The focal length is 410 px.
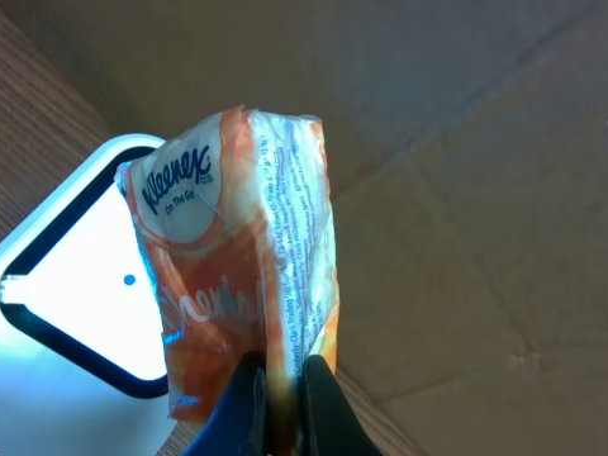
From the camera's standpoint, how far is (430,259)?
24.3 cm

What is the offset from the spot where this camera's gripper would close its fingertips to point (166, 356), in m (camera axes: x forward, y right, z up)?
(0.010, -0.033, 0.001)

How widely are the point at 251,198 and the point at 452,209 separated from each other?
16.4 centimetres

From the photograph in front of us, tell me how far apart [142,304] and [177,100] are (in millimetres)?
155

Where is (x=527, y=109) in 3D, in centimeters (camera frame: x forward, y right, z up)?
(18.4, 10.0, 5.3)

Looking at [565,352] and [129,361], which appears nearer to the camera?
[129,361]

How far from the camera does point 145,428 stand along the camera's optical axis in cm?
14.6

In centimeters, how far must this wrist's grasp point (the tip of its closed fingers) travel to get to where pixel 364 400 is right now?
23.0

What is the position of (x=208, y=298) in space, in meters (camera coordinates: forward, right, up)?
(0.098, -0.023, -0.017)

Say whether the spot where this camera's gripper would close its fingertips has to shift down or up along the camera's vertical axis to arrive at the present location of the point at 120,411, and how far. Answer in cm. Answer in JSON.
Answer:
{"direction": "down", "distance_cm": 3.0}

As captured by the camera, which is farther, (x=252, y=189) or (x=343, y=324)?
(x=343, y=324)

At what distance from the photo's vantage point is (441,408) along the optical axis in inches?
11.91

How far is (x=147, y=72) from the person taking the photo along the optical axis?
0.259 metres

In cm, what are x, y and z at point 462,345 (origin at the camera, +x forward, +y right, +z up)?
(26.5, 10.2, -7.5)

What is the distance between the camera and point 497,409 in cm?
28.3

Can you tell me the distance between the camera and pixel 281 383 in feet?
0.264

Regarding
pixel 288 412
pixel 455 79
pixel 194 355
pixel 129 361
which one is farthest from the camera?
pixel 455 79

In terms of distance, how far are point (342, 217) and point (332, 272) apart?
150 mm

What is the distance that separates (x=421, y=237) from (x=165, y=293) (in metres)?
0.171

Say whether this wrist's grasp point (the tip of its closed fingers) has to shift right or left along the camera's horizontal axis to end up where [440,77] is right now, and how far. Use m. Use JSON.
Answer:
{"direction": "right", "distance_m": 0.066}

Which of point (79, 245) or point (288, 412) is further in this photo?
point (79, 245)

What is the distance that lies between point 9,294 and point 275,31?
0.555ft

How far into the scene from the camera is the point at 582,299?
22.1 cm

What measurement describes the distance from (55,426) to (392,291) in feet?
0.633

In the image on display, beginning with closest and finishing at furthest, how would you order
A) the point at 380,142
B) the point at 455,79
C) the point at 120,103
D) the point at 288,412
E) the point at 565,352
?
the point at 288,412 → the point at 455,79 → the point at 380,142 → the point at 565,352 → the point at 120,103

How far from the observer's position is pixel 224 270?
0.306 feet

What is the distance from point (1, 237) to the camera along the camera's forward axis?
19.9cm
